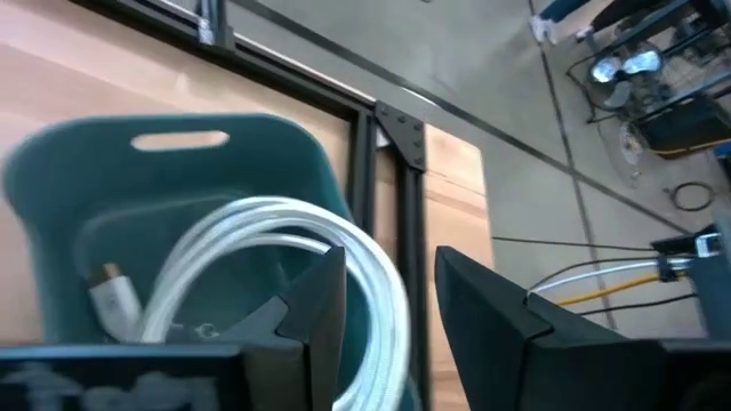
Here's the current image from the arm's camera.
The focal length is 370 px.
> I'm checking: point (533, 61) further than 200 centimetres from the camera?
Yep.
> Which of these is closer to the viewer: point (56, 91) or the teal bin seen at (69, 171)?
teal bin seen at (69, 171)
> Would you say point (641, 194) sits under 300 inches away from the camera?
Yep.
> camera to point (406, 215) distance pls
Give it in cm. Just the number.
34.0
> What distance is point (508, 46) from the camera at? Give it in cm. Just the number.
266.7
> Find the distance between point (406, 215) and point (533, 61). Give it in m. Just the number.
3.017
